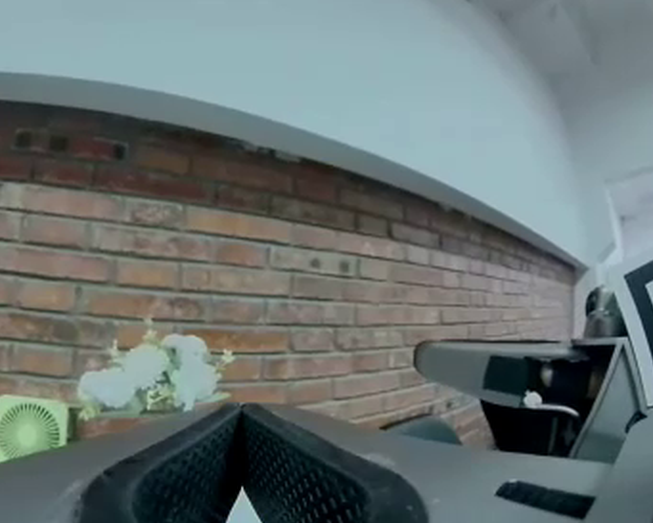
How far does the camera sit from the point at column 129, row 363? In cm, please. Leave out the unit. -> 29.4
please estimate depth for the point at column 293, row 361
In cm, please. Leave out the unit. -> 61.4
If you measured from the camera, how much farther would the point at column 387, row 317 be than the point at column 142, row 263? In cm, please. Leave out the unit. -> 34.4
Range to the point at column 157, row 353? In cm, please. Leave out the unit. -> 32.2
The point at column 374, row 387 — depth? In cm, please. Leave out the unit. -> 74.7
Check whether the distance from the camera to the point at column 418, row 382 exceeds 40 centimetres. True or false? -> True.
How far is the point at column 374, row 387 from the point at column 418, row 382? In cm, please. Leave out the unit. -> 18.5
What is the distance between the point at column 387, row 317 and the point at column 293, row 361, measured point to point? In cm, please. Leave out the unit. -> 29.8
